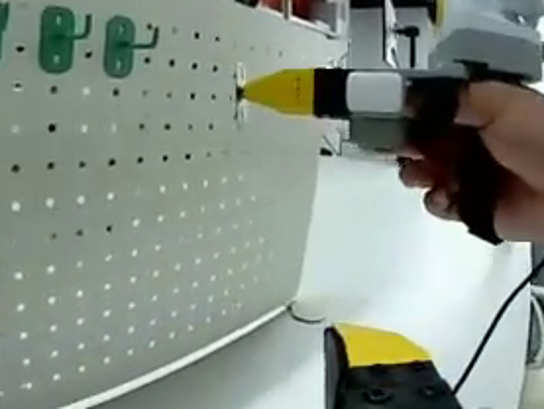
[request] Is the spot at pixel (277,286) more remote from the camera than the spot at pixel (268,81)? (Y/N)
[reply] Y
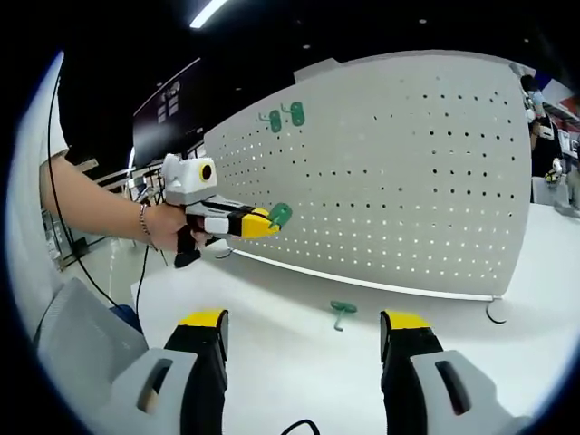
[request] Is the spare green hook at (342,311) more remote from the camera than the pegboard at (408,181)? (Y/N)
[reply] Y
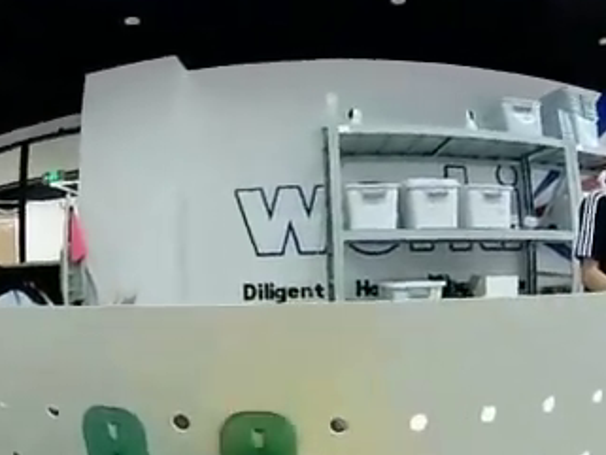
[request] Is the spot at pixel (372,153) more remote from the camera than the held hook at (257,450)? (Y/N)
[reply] Y
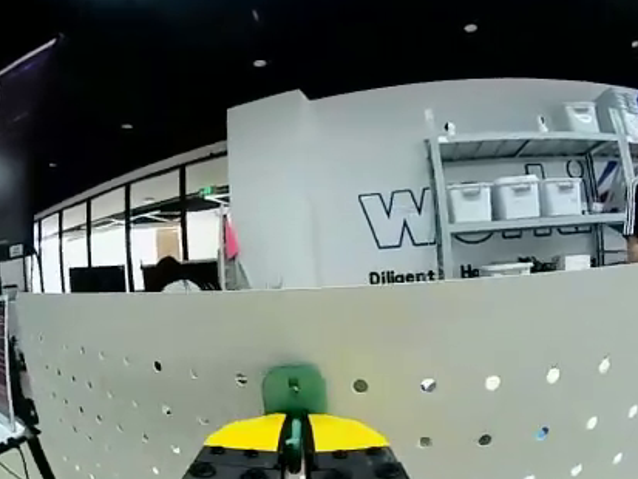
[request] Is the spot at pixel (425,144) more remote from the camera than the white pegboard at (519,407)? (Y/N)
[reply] Y
